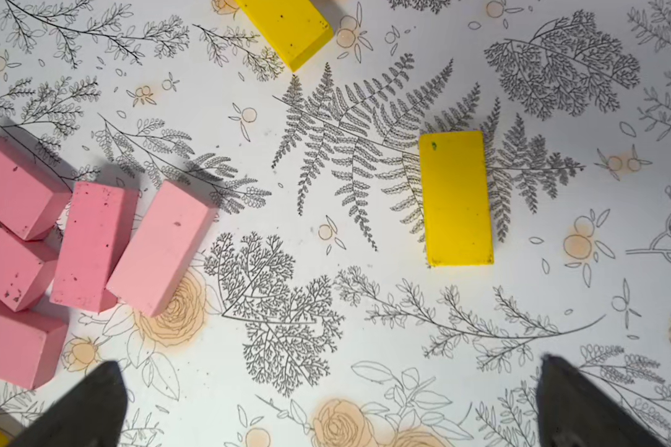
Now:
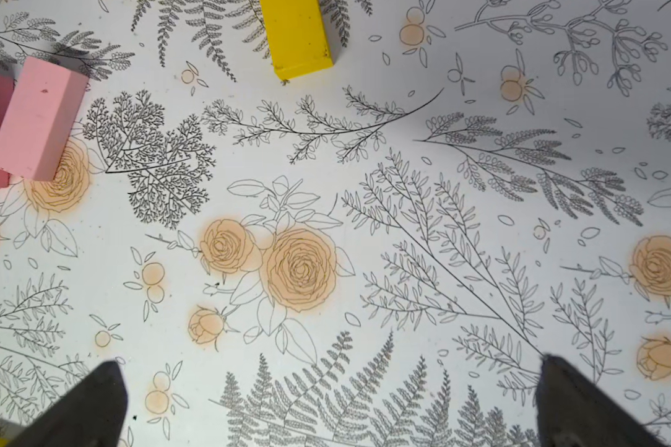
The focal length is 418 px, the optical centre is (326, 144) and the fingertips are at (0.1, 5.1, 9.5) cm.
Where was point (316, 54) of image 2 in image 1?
[479, 256]
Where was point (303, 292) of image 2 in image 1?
out of view
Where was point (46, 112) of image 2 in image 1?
[176, 248]
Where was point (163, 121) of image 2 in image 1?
[292, 274]
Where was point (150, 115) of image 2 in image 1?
[278, 264]
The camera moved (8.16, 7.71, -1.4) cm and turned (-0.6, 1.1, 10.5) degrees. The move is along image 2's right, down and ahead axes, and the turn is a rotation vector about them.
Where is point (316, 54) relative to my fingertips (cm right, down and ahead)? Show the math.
Same point in image 1: (479, 256)
Lens distortion: small
With the camera's turn undone = (479, 256) rotated by (0.6, -1.1, -10.5) degrees = (487, 222)
Shift in x = 487 − 316 = 171 px
Pixels from centre = 487 − 326 = 161 px
Depth = (focal length × move right − pixels from centre × move ahead) ÷ shift = (418 × 8.16 − 161 × (-1.4)) ÷ 171 = (3410.88 − (-225.4)) ÷ 171 = 3636.28 ÷ 171 = 21.3 cm
Right of the camera ≈ -0.5 cm
Down from the camera ≈ -4.3 cm
From the fingertips = (right, down, depth) − fingertips = (-0.5, -4.3, 21.3) − (0.1, 5.1, 9.5) = (-0.6, -9.4, 11.8) cm
Would closing now pinch that exact spot? no
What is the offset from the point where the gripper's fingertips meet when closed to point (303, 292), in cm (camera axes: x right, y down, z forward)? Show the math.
Same point in image 1: out of view, so can't triangulate
Estimated depth ≈ 21.7 cm
Right of the camera ≈ -1.2 cm
Down from the camera ≈ 7.2 cm
From the fingertips = (right, down, depth) − fingertips = (-1.2, 7.2, 21.7) − (0.1, 5.1, 9.5) = (-1.3, 2.1, 12.2) cm
Would closing now pinch that exact spot? no
